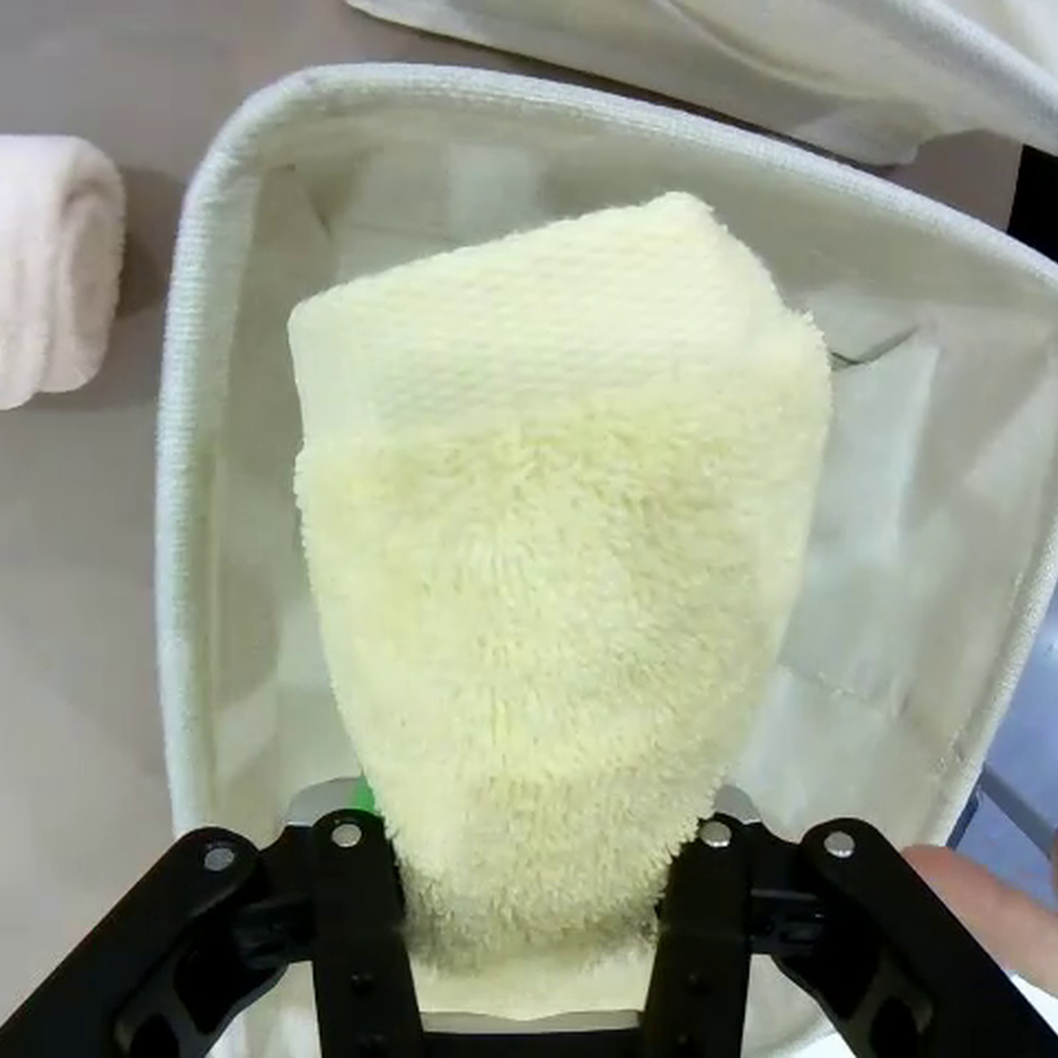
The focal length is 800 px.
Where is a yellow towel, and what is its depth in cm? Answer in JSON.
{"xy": [565, 419], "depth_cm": 8.7}
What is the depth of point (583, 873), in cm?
10.4
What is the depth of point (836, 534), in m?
0.274
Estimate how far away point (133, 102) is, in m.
0.194
